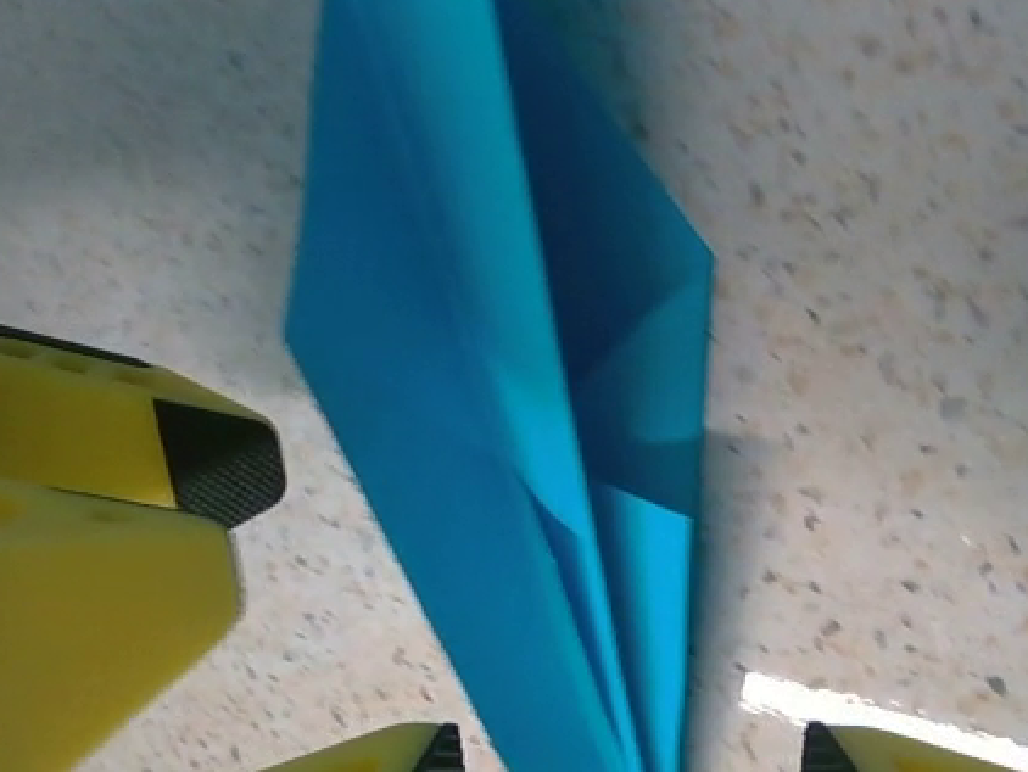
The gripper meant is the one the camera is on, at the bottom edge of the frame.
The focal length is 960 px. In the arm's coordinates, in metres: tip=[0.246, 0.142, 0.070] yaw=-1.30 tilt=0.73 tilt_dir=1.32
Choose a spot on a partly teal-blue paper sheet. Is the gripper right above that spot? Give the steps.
Partly teal-blue paper sheet: pixel (537, 578)
Going straight down, the gripper lands at: (900, 602)
Gap right in the picture ≈ -0.059 m
Gap up in the picture ≈ -0.001 m
Picture right, in the arm's axes = (cos(yaw), sin(yaw)) = (cos(-1.30), sin(-1.30)) = (0.267, -0.964)
Picture up, in the arm's axes = (-sin(yaw), cos(yaw)) = (0.964, 0.267)
Move = gap right × picture right + gap up × picture up = -0.059 × (0.267, -0.964) + (-0.001) × (0.964, 0.267) = (-0.017, 0.057) m
Target = tip + move = (0.246, 0.142) + (-0.017, 0.057) = (0.229, 0.199) m
Length of the move = √((-0.017)² + 0.057²) = 0.059 m
Lined up (within 0.02 m)? 0.059 ≥ 0.02, so no
